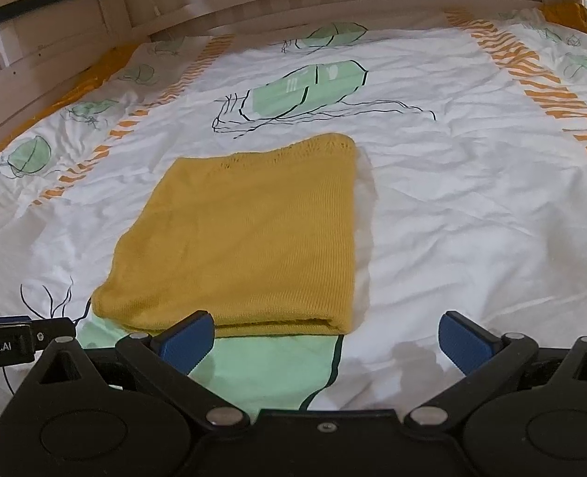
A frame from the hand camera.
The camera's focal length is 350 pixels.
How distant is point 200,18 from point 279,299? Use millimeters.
Approx. 1381 millimeters.
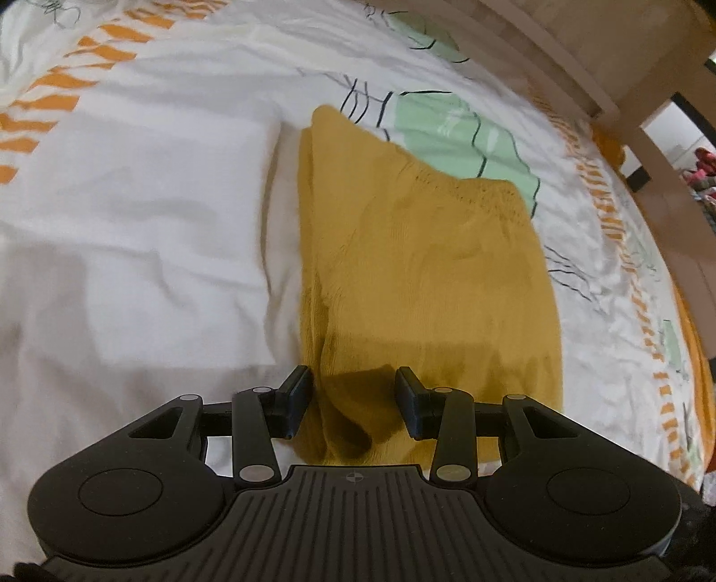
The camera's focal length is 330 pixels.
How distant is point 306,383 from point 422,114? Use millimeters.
Approx. 321 millimeters.
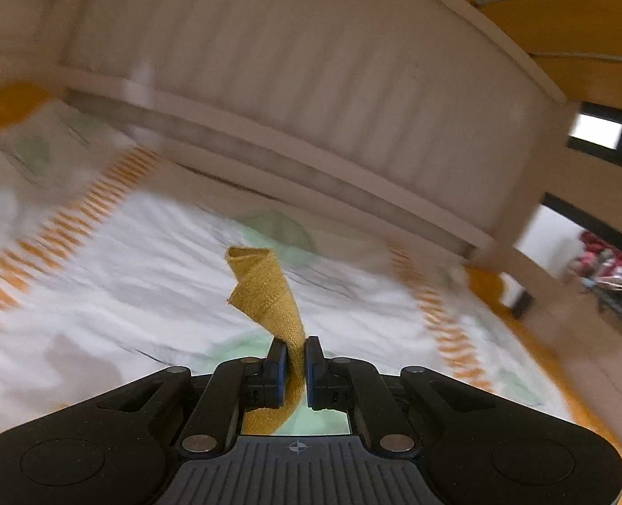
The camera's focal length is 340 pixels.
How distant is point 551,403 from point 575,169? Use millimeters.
Approx. 850 millimeters.
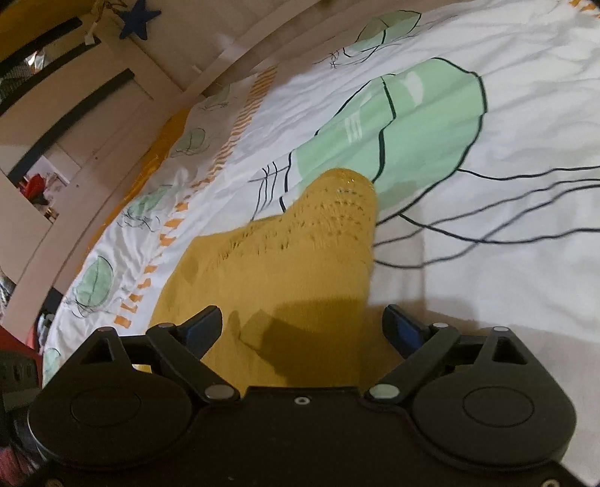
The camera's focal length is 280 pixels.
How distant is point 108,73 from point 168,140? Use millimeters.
Approx. 470 millimeters.
